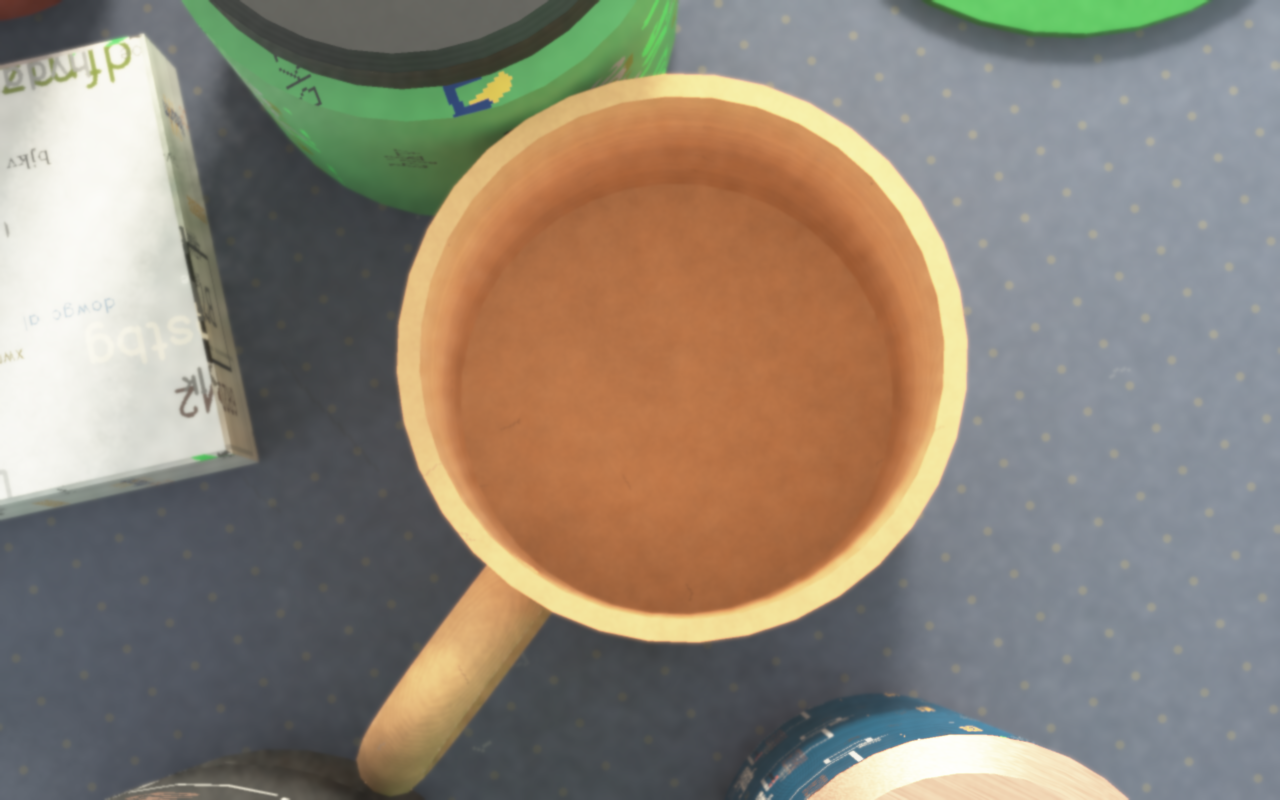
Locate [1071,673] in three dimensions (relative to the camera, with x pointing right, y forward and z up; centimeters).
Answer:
(7.0, 44.0, -4.4)

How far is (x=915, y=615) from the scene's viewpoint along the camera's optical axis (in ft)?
1.446

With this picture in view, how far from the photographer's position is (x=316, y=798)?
37.1cm

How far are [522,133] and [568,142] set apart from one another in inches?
0.63

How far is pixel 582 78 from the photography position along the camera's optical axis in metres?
0.361

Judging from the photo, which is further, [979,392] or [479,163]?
[979,392]

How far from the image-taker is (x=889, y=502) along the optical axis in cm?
38.1

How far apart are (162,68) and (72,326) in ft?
0.151

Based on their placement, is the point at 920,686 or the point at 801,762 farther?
the point at 920,686

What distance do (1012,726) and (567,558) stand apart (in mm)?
77

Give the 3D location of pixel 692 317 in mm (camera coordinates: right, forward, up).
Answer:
(9, 440, 13)

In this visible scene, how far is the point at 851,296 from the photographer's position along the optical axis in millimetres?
441

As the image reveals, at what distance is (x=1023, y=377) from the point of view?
0.444 meters

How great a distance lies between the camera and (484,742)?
17.31 inches

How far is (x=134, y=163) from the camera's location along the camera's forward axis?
41.7 cm

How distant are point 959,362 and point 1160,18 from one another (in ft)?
0.358

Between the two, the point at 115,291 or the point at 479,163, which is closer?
the point at 479,163
